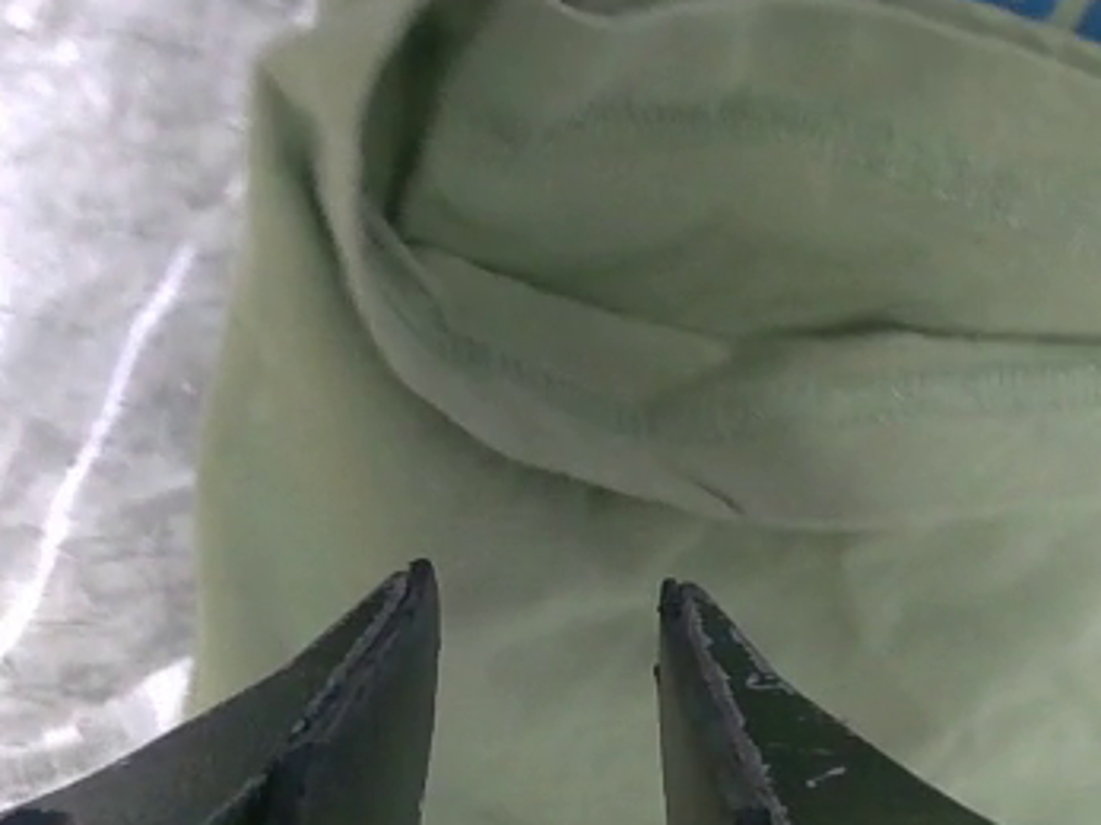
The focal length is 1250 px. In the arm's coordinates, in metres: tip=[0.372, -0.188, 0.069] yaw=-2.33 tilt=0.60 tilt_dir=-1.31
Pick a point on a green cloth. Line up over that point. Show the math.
Green cloth: at (1061, 385)
Spot straight below the gripper: (479, 496)
Gap right in the picture: about 0.084 m
Gap up in the picture: about 0.015 m
Picture right, in the arm's axes = (cos(yaw), sin(yaw)) = (cos(-2.33), sin(-2.33)) = (-0.688, -0.725)
Picture up, in the arm's axes = (-sin(yaw), cos(yaw)) = (0.725, -0.688)
Move = gap right * picture right + gap up * picture up = 0.084 * (-0.688, -0.725) + 0.015 * (0.725, -0.688) = (-0.047, -0.071) m
Goal = tip + move = (0.372, -0.188) + (-0.047, -0.071) = (0.325, -0.259) m
Length of the move = sqrt((-0.047)^2 + (-0.071)^2) = 0.085 m
Lined up to begin with (within 0.02 m)? 0.085 >= 0.02, so no
